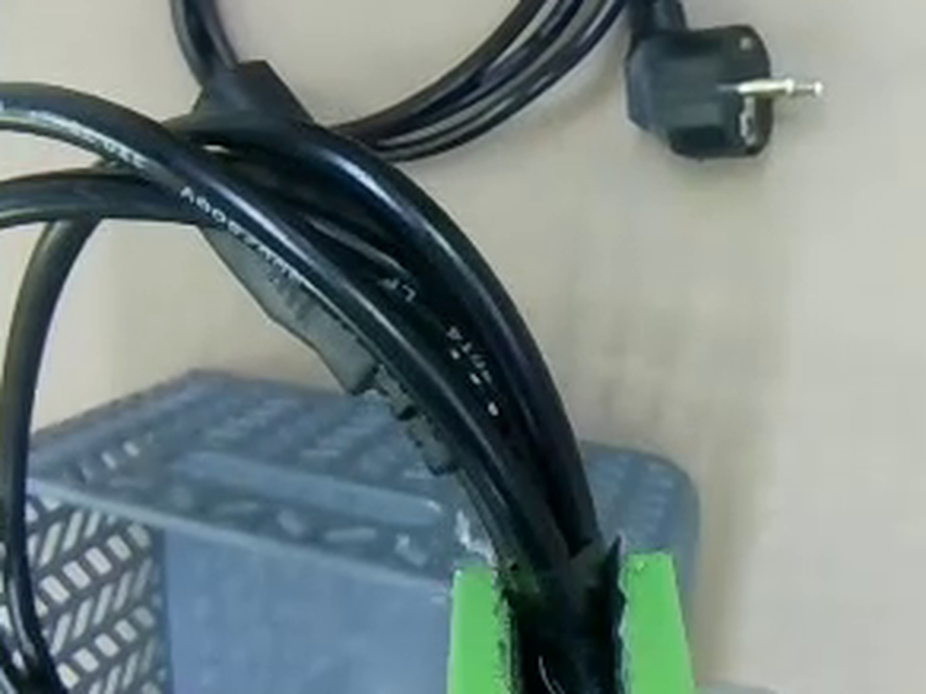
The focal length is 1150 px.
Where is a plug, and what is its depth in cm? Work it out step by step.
Pixel: (708, 87)
Edge pixels: (636, 24), (769, 141)
Apparent span = √((769 − 636)² + (141 − 24)²) = 177 px
Real span ≈ 5.1 cm
Distance = focal length × real span / apparent span = 1150 × 5.1 / 177 = 33.1 cm
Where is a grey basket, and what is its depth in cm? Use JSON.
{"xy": [245, 543], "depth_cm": 26.6}
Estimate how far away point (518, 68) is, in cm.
32.9
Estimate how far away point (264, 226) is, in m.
0.13
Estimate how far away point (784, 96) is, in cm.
32.8
